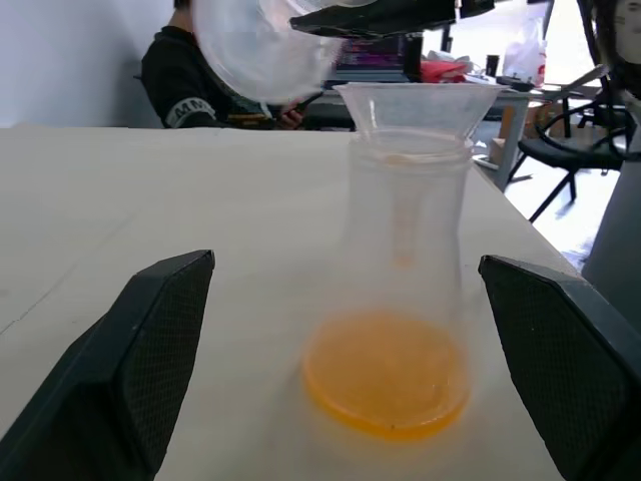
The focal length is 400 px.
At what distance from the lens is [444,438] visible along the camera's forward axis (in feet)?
0.561

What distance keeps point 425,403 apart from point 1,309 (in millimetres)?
261

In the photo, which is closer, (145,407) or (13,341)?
(145,407)

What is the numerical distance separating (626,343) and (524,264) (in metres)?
0.032

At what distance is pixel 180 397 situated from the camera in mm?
76

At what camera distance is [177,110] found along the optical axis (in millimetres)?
860

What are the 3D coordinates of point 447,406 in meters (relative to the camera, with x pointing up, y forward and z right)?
(-0.077, 0.184, 0.059)

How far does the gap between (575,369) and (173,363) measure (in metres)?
0.070

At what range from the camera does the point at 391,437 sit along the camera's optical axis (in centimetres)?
17.2

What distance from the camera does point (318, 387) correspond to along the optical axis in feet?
0.626

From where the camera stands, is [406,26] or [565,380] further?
[406,26]

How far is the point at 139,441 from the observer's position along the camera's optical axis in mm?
62

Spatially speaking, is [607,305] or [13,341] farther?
[13,341]

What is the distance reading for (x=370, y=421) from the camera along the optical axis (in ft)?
0.573

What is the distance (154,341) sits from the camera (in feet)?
0.215

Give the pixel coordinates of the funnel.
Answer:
[419,109]

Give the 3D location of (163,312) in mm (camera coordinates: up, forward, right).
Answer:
(-12, 69, -27)

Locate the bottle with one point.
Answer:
(402,292)
